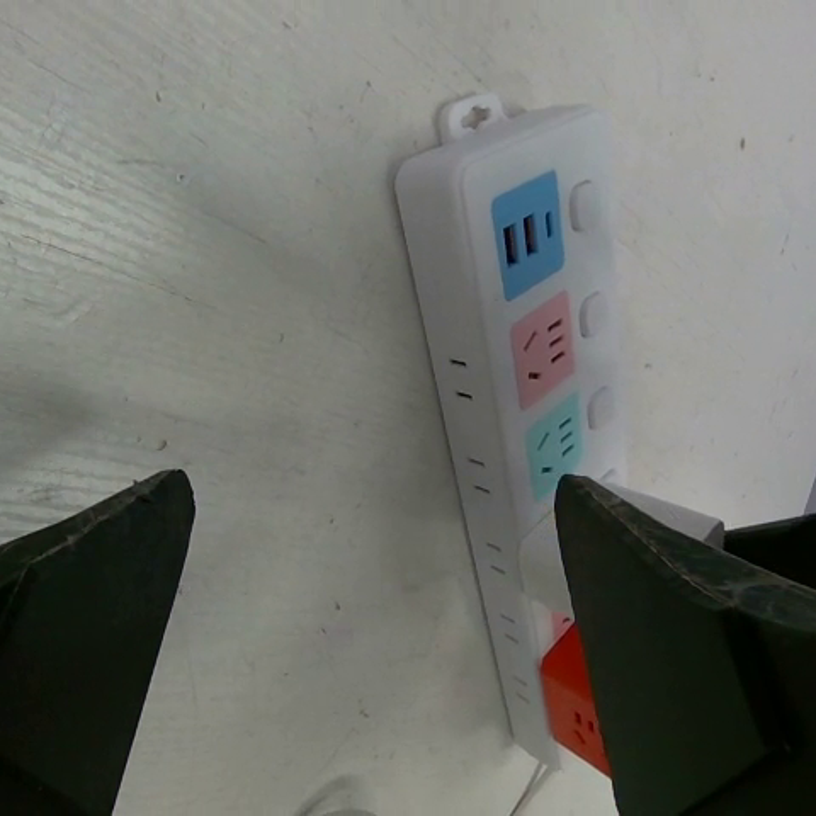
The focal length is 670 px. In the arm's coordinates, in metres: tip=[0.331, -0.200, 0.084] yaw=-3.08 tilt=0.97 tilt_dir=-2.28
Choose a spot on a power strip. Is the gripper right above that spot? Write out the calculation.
Power strip: pixel (504, 204)
Spot straight below the gripper: (221, 433)
Offset right in the image ≈ 0.080 m
Offset up in the image ≈ 0.064 m
Image right, in the arm's axes = (cos(yaw), sin(yaw)) = (cos(-3.08), sin(-3.08)) = (-0.998, -0.062)
Image up, in the arm's axes = (-sin(yaw), cos(yaw)) = (0.062, -0.998)
Move = offset right × image right + offset up × image up = 0.080 × (-0.998, -0.062) + 0.064 × (0.062, -0.998) = (-0.076, -0.069) m
New position = tip + move = (0.331, -0.200) + (-0.076, -0.069) = (0.255, -0.269) m
Distance to move = √((-0.076)² + (-0.069)²) = 0.103 m
Lined up (within 0.02 m)? 0.103 ≥ 0.02, so no
